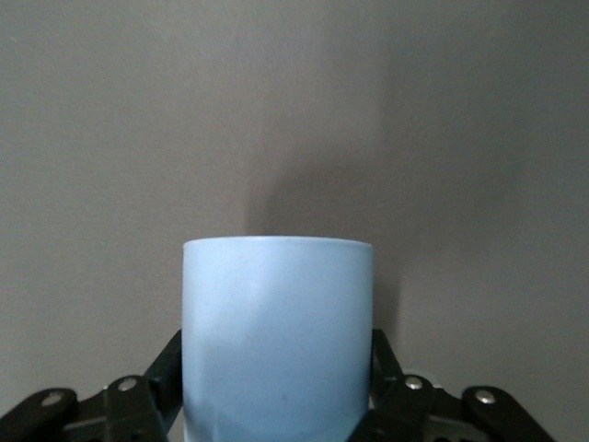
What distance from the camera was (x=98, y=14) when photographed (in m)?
0.212

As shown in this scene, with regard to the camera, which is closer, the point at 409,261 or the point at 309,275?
the point at 309,275

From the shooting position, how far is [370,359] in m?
0.127

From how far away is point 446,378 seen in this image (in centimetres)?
21.8

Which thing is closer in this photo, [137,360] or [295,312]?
[295,312]

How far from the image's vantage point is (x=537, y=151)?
0.680 feet

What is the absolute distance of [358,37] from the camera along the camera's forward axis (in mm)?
207

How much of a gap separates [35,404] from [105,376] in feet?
0.467

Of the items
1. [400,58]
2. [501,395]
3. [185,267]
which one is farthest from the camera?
[400,58]

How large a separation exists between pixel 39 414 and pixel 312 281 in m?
0.084

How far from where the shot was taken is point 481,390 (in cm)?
10.4

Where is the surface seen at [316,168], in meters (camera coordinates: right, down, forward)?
(0.011, -0.032, 0.213)

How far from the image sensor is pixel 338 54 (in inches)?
8.21

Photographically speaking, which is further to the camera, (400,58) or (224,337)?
(400,58)

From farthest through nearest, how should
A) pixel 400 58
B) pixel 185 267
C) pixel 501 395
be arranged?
pixel 400 58 → pixel 185 267 → pixel 501 395

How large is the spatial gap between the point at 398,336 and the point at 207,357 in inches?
5.73

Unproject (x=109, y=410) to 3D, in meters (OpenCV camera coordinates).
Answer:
(-0.054, 0.054, 0.101)

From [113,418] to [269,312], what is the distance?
51 mm

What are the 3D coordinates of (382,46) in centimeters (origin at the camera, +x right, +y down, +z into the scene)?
(5.0, -10.3, 20.7)

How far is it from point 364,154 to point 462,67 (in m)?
0.075

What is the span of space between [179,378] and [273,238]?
0.075m

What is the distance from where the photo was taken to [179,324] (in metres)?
0.222

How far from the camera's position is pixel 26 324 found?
227mm
